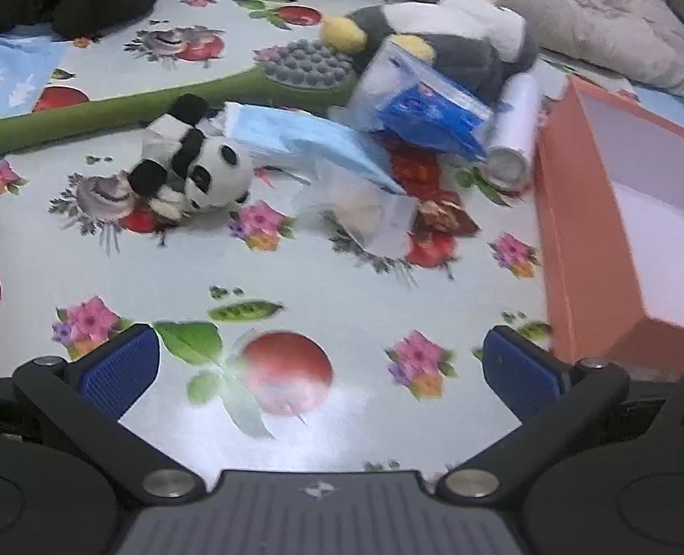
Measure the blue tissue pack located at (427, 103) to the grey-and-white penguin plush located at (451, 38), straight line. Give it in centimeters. 11.9 centimetres.
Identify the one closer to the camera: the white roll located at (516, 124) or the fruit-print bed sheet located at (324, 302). The fruit-print bed sheet.
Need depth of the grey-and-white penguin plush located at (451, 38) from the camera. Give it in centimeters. 50.5 centimetres.
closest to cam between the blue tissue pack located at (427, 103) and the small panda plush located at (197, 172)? The small panda plush.
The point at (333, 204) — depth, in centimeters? 46.5 centimetres.
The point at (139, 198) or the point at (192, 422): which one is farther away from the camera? The point at (139, 198).
